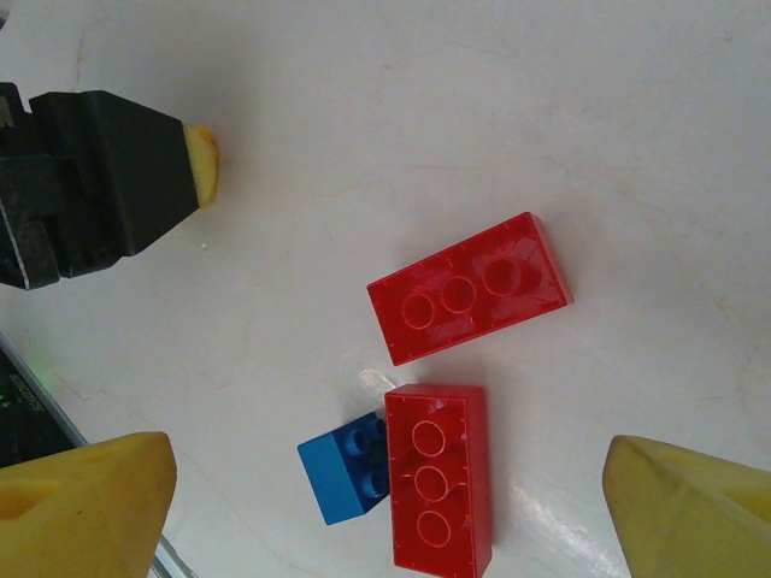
To shift the view from the blue lego at pixel [343, 460] toward the red lego brick at pixel [496, 279], should the camera pan right or left?
Answer:
right
Which way, right or left in the image, would the blue lego at pixel [343, 460] be shoved if the red lego brick at pixel [496, 279] were pushed straight into it?
Answer:
left
